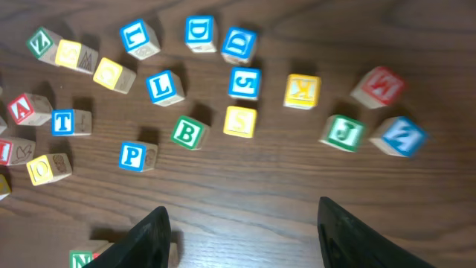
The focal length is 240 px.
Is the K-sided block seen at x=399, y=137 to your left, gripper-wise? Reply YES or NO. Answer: NO.
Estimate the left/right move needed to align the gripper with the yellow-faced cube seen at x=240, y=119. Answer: Right by 0.4 centimetres.
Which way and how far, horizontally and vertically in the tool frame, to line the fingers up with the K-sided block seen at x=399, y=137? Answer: Right by 15.7 centimetres; down by 2.9 centimetres.
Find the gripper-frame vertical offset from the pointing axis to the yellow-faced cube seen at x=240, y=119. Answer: Down by 2.2 centimetres.
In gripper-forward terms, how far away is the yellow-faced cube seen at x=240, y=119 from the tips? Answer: 16.6 centimetres.
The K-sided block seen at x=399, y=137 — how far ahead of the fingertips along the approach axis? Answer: 13.9 centimetres.
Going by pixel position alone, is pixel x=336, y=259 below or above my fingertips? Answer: Below.
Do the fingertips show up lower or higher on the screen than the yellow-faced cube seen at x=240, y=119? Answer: Lower.
